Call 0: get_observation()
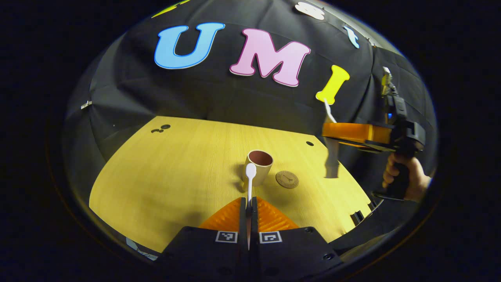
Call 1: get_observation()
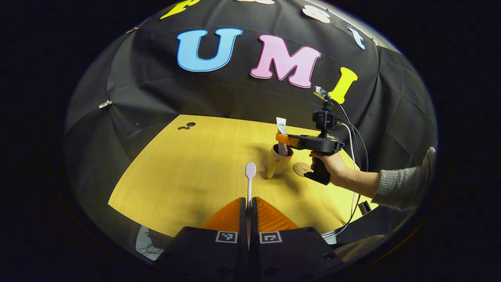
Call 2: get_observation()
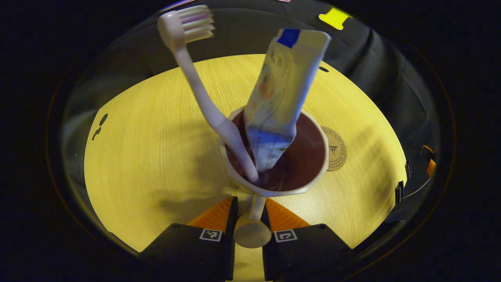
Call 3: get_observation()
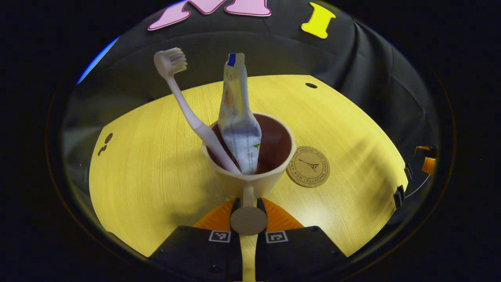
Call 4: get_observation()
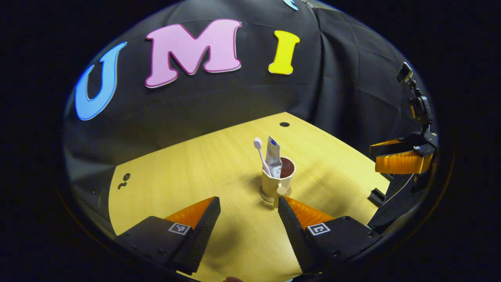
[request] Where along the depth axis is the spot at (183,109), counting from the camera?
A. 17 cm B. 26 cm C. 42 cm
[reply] C
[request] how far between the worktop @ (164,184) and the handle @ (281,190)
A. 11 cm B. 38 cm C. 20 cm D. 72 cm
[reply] B
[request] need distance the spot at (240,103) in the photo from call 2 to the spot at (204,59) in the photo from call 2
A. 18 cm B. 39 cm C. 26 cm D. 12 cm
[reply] C
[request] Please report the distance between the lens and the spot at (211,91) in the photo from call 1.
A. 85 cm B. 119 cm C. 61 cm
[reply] C
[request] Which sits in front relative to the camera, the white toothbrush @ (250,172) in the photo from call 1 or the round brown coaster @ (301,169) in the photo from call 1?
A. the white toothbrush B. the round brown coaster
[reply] A
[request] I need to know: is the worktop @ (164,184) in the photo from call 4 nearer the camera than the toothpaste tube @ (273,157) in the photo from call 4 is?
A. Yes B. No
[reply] B
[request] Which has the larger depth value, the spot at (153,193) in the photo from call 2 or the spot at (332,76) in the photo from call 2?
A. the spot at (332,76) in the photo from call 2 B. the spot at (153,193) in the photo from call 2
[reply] A
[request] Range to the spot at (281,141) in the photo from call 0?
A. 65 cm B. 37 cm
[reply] A
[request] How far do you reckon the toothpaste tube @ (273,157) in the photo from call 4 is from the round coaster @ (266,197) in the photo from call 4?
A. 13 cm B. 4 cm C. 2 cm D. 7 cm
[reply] A
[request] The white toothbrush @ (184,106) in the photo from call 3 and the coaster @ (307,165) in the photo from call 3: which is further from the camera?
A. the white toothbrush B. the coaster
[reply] B
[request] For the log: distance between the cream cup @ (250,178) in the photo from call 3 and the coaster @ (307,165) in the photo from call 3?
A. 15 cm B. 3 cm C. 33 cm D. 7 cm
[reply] A
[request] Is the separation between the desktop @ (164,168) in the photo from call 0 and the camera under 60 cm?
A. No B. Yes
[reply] B
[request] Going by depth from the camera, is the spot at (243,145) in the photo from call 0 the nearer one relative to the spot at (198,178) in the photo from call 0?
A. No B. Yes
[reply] A
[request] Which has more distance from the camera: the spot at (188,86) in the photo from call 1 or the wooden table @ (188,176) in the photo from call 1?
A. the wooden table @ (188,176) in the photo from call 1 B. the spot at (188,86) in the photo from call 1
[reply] B
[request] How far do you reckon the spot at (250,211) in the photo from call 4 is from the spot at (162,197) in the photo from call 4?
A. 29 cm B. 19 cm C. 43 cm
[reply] A
